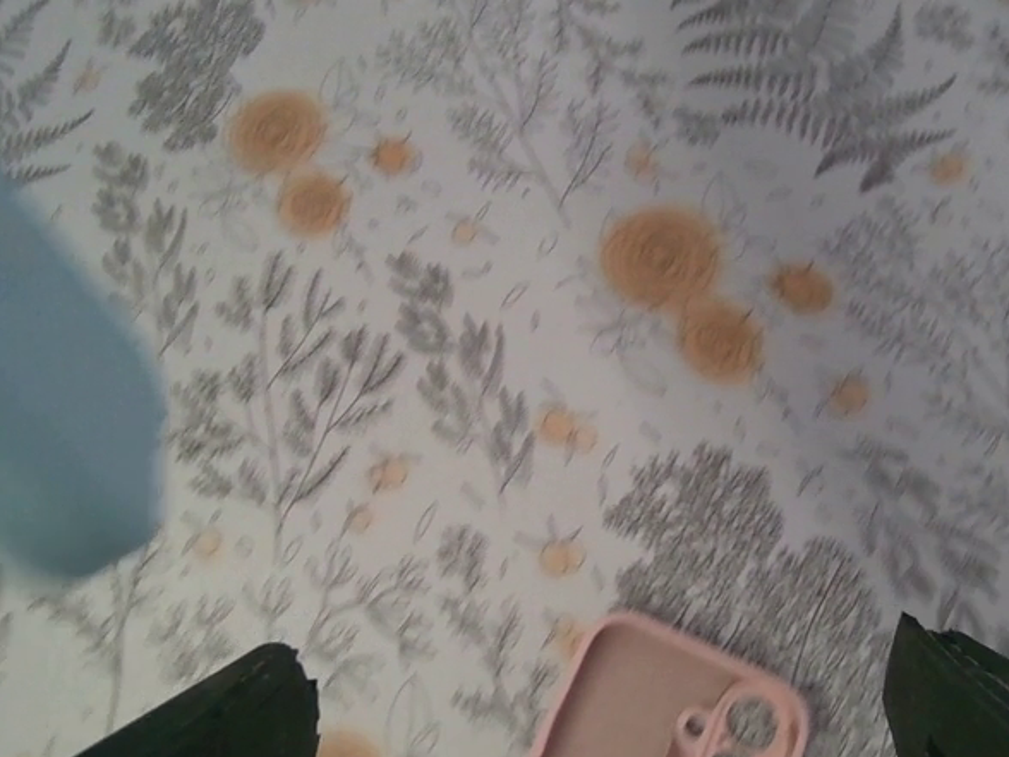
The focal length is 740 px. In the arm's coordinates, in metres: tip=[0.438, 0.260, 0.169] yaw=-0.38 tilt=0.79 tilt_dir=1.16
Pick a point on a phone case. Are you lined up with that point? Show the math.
Phone case: pixel (675, 728)
Spot straight below the gripper: (607, 682)
Offset right in the picture ≈ 0.022 m
Offset up in the picture ≈ -0.014 m
Picture right, in the arm's axes = (cos(yaw), sin(yaw)) = (cos(-0.38), sin(-0.38)) = (0.929, -0.371)
Picture up, in the arm's axes = (-sin(yaw), cos(yaw)) = (0.371, 0.929)
Move = offset right · picture right + offset up · picture up = 0.022 · (0.929, -0.371) + (-0.014) · (0.371, 0.929) = (0.015, -0.021) m
New position = tip + move = (0.438, 0.260) + (0.015, -0.021) = (0.453, 0.239) m
Distance to move = √(0.015² + (-0.021)²) = 0.026 m
Lined up (within 0.02 m)? 0.026 ≥ 0.02, so no
